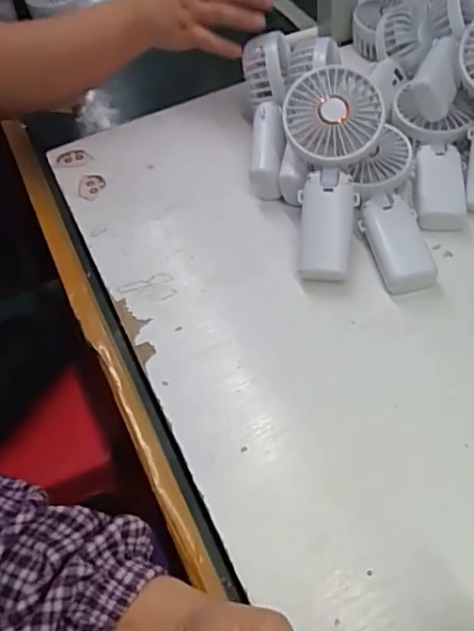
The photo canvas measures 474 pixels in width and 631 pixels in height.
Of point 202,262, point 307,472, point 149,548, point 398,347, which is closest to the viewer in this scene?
point 149,548

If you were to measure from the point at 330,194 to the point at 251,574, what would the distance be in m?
0.30

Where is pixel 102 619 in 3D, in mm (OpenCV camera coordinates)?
(-70, 161, 313)

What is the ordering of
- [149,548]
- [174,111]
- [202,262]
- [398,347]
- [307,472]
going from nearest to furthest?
[149,548] < [307,472] < [398,347] < [202,262] < [174,111]

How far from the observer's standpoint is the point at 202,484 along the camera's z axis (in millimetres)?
397

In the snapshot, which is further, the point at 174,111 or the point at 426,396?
the point at 174,111

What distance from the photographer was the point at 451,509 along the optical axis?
363mm

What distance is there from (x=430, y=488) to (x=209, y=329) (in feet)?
0.69

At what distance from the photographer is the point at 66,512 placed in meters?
0.35

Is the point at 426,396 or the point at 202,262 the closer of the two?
the point at 426,396

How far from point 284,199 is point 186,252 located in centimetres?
10.8

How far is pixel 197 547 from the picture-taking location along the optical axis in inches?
15.25

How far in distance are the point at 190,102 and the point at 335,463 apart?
47.1cm

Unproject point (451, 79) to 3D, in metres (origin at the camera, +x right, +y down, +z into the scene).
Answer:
(0.205, -0.225, 0.513)

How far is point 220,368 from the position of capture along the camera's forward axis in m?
0.45

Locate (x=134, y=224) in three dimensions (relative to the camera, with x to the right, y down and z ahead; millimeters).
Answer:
(-97, -88, 556)

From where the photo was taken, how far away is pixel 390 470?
38.8cm

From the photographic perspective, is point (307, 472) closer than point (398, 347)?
Yes

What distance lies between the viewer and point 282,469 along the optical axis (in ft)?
1.30

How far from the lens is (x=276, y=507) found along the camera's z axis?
0.38 meters

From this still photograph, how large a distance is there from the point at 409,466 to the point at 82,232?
36.4cm

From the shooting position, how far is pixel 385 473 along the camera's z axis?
38.6 cm

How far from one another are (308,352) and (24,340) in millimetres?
488
